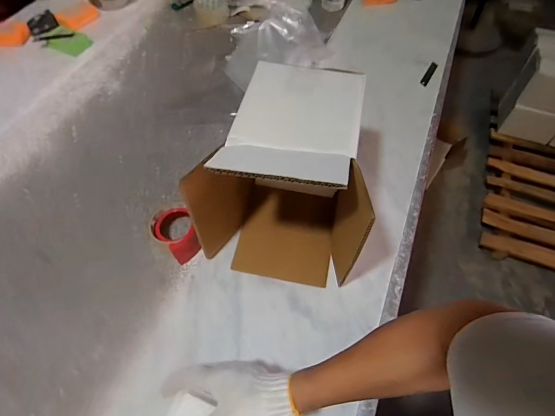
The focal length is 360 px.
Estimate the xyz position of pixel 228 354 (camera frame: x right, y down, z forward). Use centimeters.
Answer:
(-7.0, 21.3, 53.4)

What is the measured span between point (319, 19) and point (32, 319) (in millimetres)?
983

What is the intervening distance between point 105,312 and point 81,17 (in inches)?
34.35

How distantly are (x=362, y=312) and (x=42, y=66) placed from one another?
96.2 cm

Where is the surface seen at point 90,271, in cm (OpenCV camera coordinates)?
(-31.4, 10.6, 62.1)

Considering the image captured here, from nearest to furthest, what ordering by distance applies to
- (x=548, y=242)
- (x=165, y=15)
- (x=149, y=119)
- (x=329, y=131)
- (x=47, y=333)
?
(x=329, y=131) → (x=47, y=333) → (x=149, y=119) → (x=165, y=15) → (x=548, y=242)

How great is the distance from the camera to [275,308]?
1.874 feet

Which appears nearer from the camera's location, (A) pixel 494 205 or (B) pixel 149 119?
(B) pixel 149 119

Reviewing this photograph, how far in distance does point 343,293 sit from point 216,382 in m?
0.243

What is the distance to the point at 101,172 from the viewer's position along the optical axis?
722 millimetres

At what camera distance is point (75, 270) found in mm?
623

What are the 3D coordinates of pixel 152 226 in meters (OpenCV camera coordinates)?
(-0.210, 0.030, 0.614)

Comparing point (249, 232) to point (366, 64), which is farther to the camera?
point (366, 64)

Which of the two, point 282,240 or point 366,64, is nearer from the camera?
point 282,240

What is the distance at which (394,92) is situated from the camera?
0.790 meters

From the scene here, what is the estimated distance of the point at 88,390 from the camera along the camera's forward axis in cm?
52.5

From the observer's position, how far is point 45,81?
34.80 inches

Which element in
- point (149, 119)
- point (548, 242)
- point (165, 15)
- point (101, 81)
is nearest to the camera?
point (149, 119)

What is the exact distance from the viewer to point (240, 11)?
3.417 ft

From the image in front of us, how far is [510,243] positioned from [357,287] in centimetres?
122.8

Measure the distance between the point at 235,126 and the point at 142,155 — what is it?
1.165 ft

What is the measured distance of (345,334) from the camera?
54.7cm

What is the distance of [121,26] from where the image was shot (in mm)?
1000
